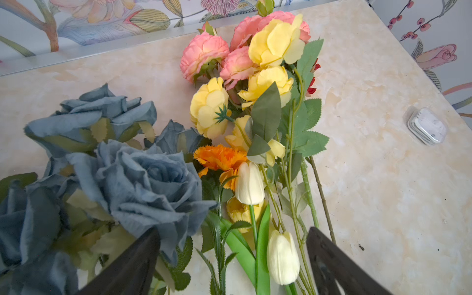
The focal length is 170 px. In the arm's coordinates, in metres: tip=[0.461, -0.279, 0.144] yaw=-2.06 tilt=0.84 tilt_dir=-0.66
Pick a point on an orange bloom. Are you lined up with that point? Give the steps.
Orange bloom: pixel (220, 157)
Going straight down, the gripper lands at: (219, 225)
Error right in the image ≈ -0.003 m
Error up in the image ≈ 0.061 m
Image right, in the arm's axes = (cos(yaw), sin(yaw)) = (cos(-2.06), sin(-2.06)) = (-0.470, -0.883)
Image up, in the arm's axes = (-sin(yaw), cos(yaw)) = (0.883, -0.470)
Move = error right · image right + error up · image up = -0.003 · (-0.470, -0.883) + 0.061 · (0.883, -0.470) = (0.055, -0.026) m
New position = tip + move = (0.461, -0.279) + (0.055, -0.026) = (0.516, -0.305) m
Distance to move = √(0.055² + (-0.026)²) = 0.061 m
Lined up (within 0.02 m)? 0.061 ≥ 0.02, so no
